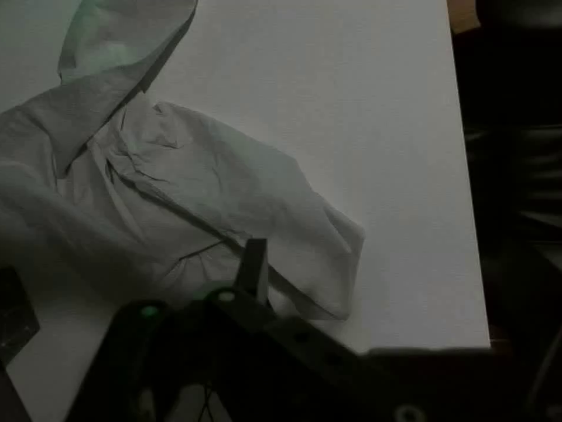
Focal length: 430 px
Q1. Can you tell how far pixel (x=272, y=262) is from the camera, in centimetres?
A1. approx. 52.0 cm

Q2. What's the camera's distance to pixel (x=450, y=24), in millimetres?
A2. approx. 417 mm

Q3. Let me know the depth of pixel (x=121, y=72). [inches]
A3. approx. 19.4 in

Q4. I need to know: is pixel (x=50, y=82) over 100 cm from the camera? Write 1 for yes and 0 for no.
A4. 0

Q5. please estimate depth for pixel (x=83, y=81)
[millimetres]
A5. approx. 492 mm

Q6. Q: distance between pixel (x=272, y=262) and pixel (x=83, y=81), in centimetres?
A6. approx. 29.7 cm

